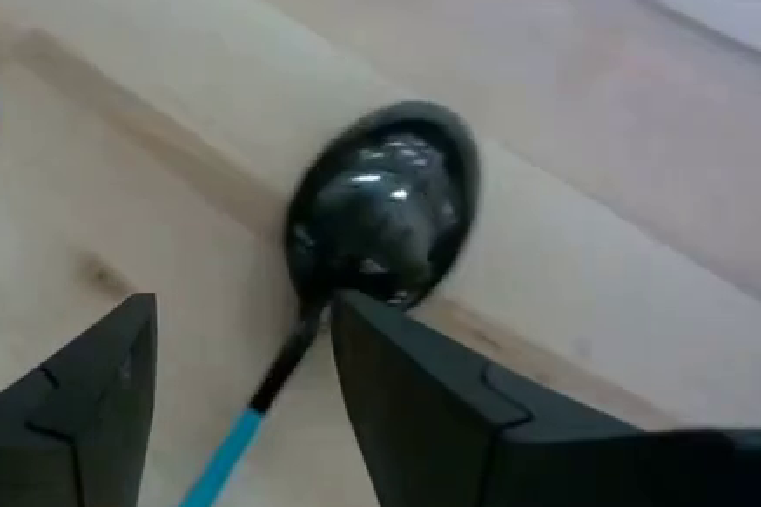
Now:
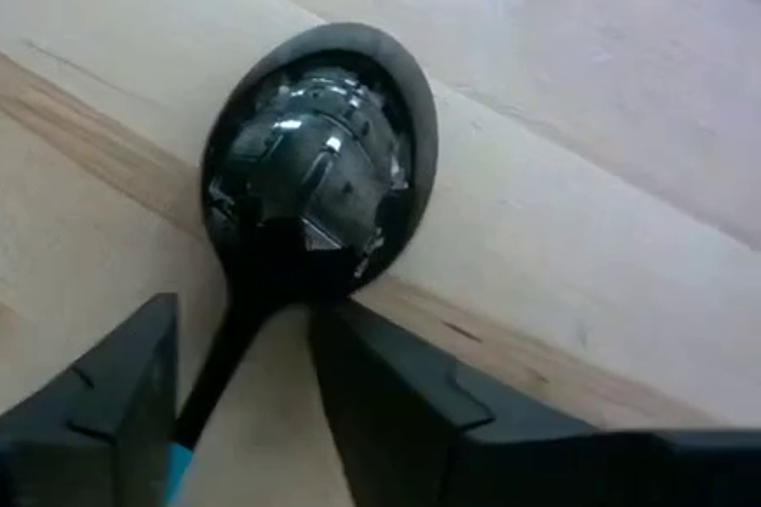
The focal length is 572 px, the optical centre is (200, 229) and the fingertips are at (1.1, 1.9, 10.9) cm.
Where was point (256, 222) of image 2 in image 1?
[332, 258]
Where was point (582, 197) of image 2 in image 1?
[596, 239]
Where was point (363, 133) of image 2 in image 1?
[425, 184]
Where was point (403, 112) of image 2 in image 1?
[458, 165]
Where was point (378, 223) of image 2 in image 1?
[430, 257]
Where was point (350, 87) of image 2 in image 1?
[420, 149]
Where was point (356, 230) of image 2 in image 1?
[412, 263]
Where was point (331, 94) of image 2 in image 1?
[404, 156]
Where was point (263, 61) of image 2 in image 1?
[353, 129]
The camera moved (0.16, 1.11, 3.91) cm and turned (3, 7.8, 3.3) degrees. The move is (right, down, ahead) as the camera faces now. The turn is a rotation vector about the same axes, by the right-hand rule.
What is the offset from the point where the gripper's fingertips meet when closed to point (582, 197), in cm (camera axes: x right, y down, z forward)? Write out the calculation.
Match in image 1: (596, 239)
Lens distortion: small
Corrected for the turn = (596, 239) rotated by (-3, -7.8, -3.3) degrees = (491, 248)
Shift in x = 491 - 582 = -91 px
Pixels from centre = 491 - 200 = 291 px
Depth = (focal length * move right - pixels from centre * move ahead) / shift = (572 * 0.16 - 291 * 3.91) / (-91) = (91.52 - 1137.81) / (-91) = -1046.29 / (-91) = 11.5 cm
Right of the camera = (x - centre x) * depth / focal length = (582 - 200) * 11.5 / 572 = 7.7 cm
Down from the camera = (y - centre y) * depth / focal length = (197 - 229) * 11.5 / 572 = -0.6 cm
From the fingertips = (right, down, depth) - fingertips = (7.7, -0.6, 11.5) - (1.1, 1.9, 10.9) = (6.6, -2.5, 0.6) cm
Between the fingers? no
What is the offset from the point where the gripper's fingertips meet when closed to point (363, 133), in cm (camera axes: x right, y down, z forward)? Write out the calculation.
Match in image 1: (425, 184)
Lens distortion: small
Corrected for the turn = (425, 184) rotated by (-3, -7.8, -3.3) degrees = (337, 205)
Shift in y = 205 - 133 = 72 px
Pixels from centre = 205 - 229 = -24 px
Depth = (focal length * move down - pixels from centre * move ahead) / shift = (572 * 1.11 - (-24) * 3.91) / 72 = (634.92 - (-93.84)) / 72 = 728.76 / 72 = 10.1 cm
Right of the camera = (x - centre x) * depth / focal length = (363 - 200) * 10.1 / 572 = 2.9 cm
Down from the camera = (y - centre y) * depth / focal length = (133 - 229) * 10.1 / 572 = -1.7 cm
From the fingertips = (right, down, depth) - fingertips = (2.9, -1.7, 10.1) - (1.1, 1.9, 10.9) = (1.8, -3.6, -0.8) cm
Between the fingers? no
